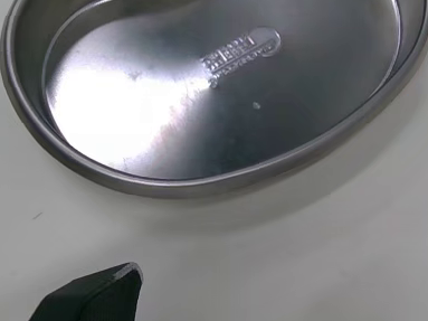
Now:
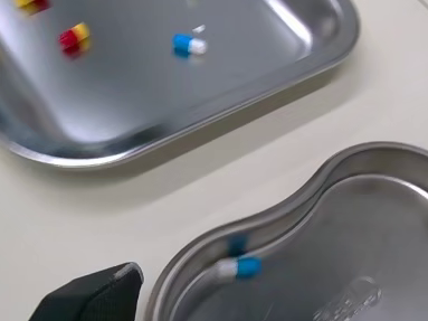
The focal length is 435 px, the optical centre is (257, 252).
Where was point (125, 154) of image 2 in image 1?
out of view
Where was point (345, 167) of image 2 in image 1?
out of view
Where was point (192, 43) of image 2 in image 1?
out of view
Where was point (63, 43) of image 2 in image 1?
out of view
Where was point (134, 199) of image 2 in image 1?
out of view
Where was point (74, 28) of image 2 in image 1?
out of view
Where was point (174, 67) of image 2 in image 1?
out of view
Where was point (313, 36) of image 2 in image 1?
out of view
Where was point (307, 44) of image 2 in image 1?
out of view
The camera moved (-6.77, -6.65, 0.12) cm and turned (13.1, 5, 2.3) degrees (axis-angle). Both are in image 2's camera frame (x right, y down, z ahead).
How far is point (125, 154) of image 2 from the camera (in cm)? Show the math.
Same point in image 1: out of view, so can't triangulate
Depth by eye ~ 18.6 cm
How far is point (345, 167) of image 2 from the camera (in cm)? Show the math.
Same point in image 1: out of view, so can't triangulate
Depth by eye ~ 21.3 cm
